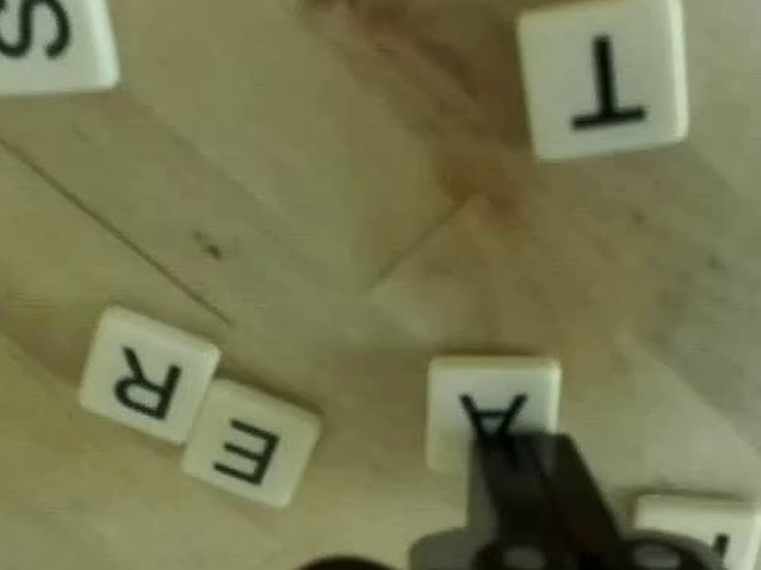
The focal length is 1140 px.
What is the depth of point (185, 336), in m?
0.17
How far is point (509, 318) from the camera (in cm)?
16.3
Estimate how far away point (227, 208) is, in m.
0.16
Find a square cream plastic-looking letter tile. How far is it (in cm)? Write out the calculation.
Pixel: (493, 392)
Opposite edges: (428, 413), (557, 413)
Size in pixels = 557 - 428 = 129 px
Actual size ≈ 1.9 cm
Depth = focal length · actual size / size in pixels = 1140 · 1.9 / 129 = 16.8 cm
